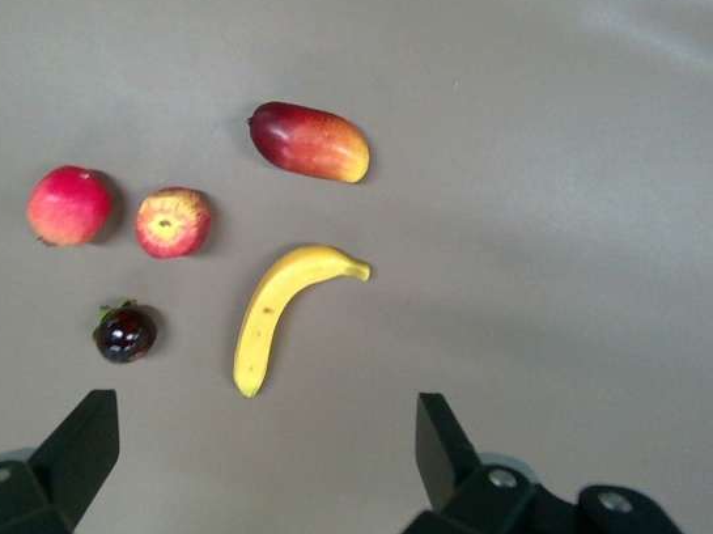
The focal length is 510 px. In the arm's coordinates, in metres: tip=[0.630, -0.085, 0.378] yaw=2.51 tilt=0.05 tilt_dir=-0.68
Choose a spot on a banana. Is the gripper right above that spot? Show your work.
Banana: pixel (264, 310)
Spot straight below the gripper: (305, 259)
Gap right in the image: about -0.042 m
Gap up in the image: about -0.052 m
Image right, in the arm's axes = (cos(yaw), sin(yaw)) = (cos(2.51), sin(2.51)) = (-0.807, 0.590)
Image up, in the arm's axes = (-sin(yaw), cos(yaw)) = (-0.590, -0.807)
Move = gap right * image right + gap up * image up = -0.042 * (-0.807, 0.590) + (-0.052) * (-0.590, -0.807) = (0.065, 0.017) m
Target = tip + move = (0.630, -0.085) + (0.065, 0.017) = (0.695, -0.068) m
Length of the move = sqrt(0.065^2 + 0.017^2) = 0.067 m
Lined up (within 0.02 m)? 0.067 >= 0.02, so no
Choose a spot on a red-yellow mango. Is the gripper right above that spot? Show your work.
Red-yellow mango: pixel (310, 142)
Spot straight below the gripper: (305, 259)
Gap right in the image: about 0.008 m
Gap up in the image: about 0.114 m
Image right, in the arm's axes = (cos(yaw), sin(yaw)) = (cos(2.51), sin(2.51)) = (-0.807, 0.590)
Image up, in the arm's axes = (-sin(yaw), cos(yaw)) = (-0.590, -0.807)
Move = gap right * image right + gap up * image up = 0.008 * (-0.807, 0.590) + 0.114 * (-0.590, -0.807) = (-0.074, -0.087) m
Target = tip + move = (0.630, -0.085) + (-0.074, -0.087) = (0.556, -0.172) m
Length of the move = sqrt((-0.074)^2 + (-0.087)^2) = 0.114 m
Lined up (within 0.02 m)? 0.114 >= 0.02, so no
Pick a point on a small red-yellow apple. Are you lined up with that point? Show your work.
Small red-yellow apple: pixel (173, 223)
Spot straight below the gripper: (305, 259)
Gap right in the image: about -0.124 m
Gap up in the image: about 0.041 m
Image right, in the arm's axes = (cos(yaw), sin(yaw)) = (cos(2.51), sin(2.51)) = (-0.807, 0.590)
Image up, in the arm's axes = (-sin(yaw), cos(yaw)) = (-0.590, -0.807)
Move = gap right * image right + gap up * image up = -0.124 * (-0.807, 0.590) + 0.041 * (-0.590, -0.807) = (0.076, -0.106) m
Target = tip + move = (0.630, -0.085) + (0.076, -0.106) = (0.706, -0.191) m
Length of the move = sqrt(0.076^2 + (-0.106)^2) = 0.130 m
Lined up (within 0.02 m)? 0.130 >= 0.02, so no
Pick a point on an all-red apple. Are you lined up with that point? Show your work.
All-red apple: pixel (68, 206)
Spot straight below the gripper: (305, 259)
Gap right in the image: about -0.223 m
Gap up in the image: about 0.060 m
Image right, in the arm's axes = (cos(yaw), sin(yaw)) = (cos(2.51), sin(2.51)) = (-0.807, 0.590)
Image up, in the arm's axes = (-sin(yaw), cos(yaw)) = (-0.590, -0.807)
Move = gap right * image right + gap up * image up = -0.223 * (-0.807, 0.590) + 0.060 * (-0.590, -0.807) = (0.145, -0.180) m
Target = tip + move = (0.630, -0.085) + (0.145, -0.180) = (0.775, -0.265) m
Length of the move = sqrt(0.145^2 + (-0.180)^2) = 0.231 m
Lined up (within 0.02 m)? 0.231 >= 0.02, so no
